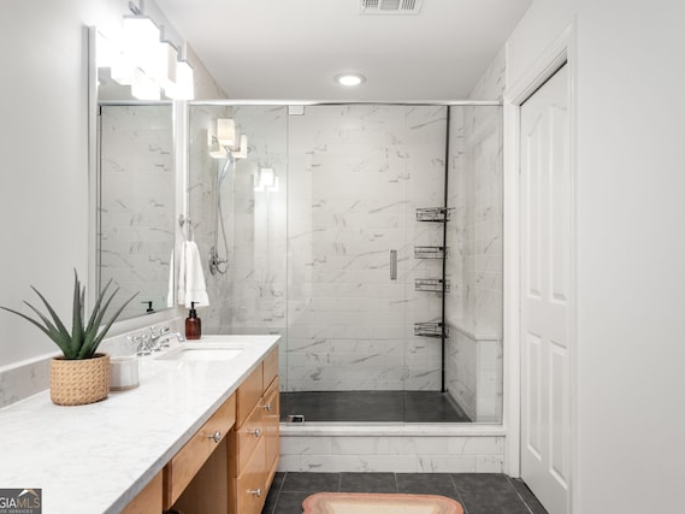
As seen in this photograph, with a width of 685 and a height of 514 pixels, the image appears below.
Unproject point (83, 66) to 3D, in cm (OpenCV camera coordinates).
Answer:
(-94, -69, 183)

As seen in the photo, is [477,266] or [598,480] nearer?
[598,480]

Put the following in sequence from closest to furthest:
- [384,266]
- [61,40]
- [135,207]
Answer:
[61,40], [135,207], [384,266]

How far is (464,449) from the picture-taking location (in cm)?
288

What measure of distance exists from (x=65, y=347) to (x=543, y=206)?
7.00ft

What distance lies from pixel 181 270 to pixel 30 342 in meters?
1.14

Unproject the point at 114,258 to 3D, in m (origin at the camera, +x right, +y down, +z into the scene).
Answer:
(-0.94, 0.00, 2.07)

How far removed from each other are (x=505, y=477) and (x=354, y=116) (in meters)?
2.28

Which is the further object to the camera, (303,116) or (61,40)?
(303,116)

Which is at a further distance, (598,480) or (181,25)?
(181,25)

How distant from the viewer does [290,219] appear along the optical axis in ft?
10.3

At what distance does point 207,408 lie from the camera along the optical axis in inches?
52.7

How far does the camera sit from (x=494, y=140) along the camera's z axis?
9.99 feet

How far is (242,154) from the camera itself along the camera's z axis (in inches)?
121

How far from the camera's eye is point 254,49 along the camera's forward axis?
3.07 meters

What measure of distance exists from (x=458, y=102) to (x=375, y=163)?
0.64 m

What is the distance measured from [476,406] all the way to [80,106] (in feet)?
8.49

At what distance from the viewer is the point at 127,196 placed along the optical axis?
84.4 inches

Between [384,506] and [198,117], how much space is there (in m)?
2.35

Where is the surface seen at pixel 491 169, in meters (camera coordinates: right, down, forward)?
(0.93, -0.54, 3.06)

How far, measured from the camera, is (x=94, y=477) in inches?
35.5

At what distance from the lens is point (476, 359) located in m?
3.09

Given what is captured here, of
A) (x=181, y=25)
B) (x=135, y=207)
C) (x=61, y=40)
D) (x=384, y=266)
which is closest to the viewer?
(x=61, y=40)
